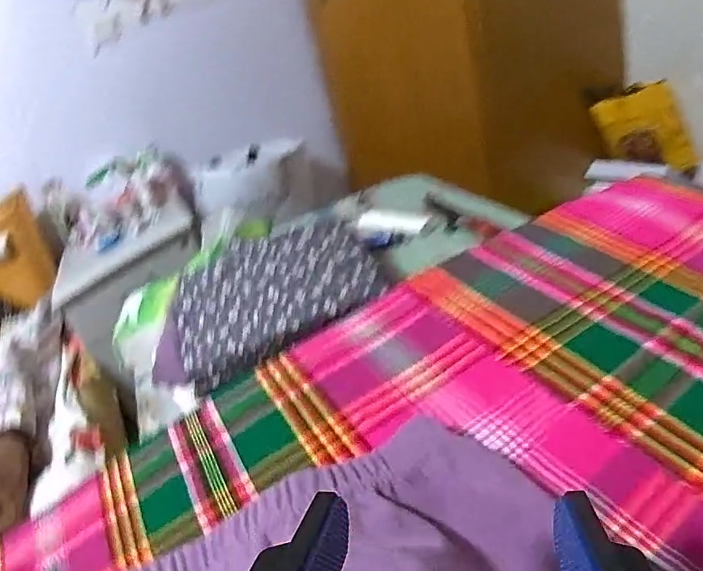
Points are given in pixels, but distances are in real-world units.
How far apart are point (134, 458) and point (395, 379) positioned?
19.6 centimetres

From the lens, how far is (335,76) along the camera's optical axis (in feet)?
4.314

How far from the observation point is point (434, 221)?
0.746 metres

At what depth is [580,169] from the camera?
1259 mm

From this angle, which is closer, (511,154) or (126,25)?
(511,154)

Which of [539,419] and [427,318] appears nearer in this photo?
[539,419]

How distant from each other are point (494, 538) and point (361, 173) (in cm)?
139.4

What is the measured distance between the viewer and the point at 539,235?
1.320 ft

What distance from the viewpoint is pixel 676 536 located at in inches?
6.30

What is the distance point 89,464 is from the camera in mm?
828

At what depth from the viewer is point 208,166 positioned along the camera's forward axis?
5.183 feet

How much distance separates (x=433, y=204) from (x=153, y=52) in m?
1.176

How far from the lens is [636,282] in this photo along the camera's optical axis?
1.038 feet

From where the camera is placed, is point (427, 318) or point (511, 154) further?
point (511, 154)

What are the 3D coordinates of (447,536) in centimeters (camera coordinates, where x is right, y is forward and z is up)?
(3.9, 19.0, -10.8)

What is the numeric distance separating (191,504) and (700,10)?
1424 millimetres

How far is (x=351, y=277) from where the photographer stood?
0.551 meters

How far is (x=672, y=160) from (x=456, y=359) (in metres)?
1.174

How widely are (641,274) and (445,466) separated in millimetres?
219

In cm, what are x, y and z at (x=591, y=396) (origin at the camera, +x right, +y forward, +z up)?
(13.0, 24.3, -5.9)

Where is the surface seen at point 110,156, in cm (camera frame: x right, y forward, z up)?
(-80.4, 145.8, 44.5)

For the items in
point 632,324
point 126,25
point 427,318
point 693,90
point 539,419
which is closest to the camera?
point 539,419

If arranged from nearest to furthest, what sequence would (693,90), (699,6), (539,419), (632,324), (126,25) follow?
1. (539,419)
2. (632,324)
3. (699,6)
4. (693,90)
5. (126,25)
